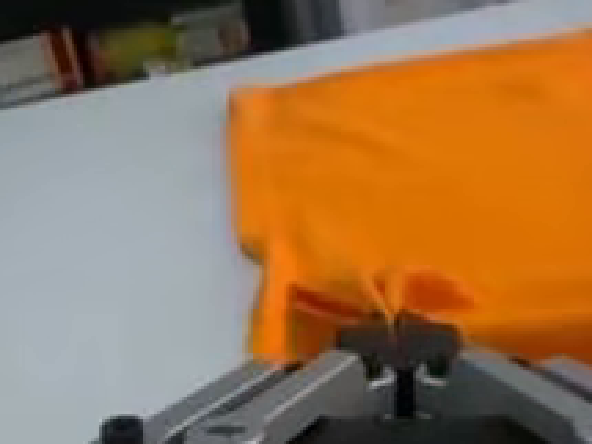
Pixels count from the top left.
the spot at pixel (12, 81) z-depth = 1743 mm
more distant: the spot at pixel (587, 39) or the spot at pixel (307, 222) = the spot at pixel (587, 39)
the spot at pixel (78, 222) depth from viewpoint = 471 mm
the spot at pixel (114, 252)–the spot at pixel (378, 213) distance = 125 mm
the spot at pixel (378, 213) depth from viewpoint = 422 mm
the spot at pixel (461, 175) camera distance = 440 mm
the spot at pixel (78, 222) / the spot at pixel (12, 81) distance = 1369 mm
